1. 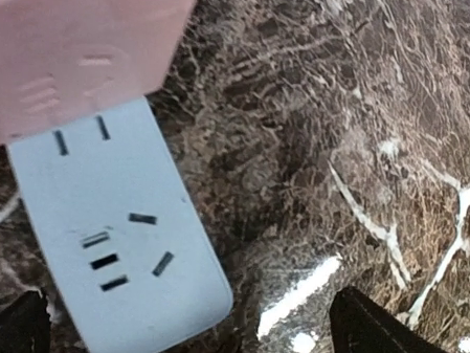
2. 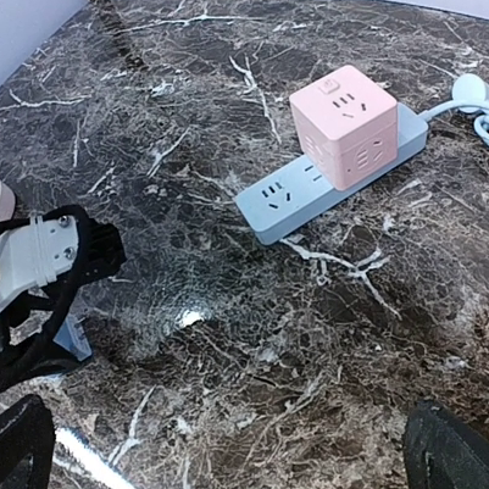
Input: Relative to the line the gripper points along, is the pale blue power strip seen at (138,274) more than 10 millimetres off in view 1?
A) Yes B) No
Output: A
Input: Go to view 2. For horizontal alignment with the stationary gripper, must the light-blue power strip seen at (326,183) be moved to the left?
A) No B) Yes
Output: B
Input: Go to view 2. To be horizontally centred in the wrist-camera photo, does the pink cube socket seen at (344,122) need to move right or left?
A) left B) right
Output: A
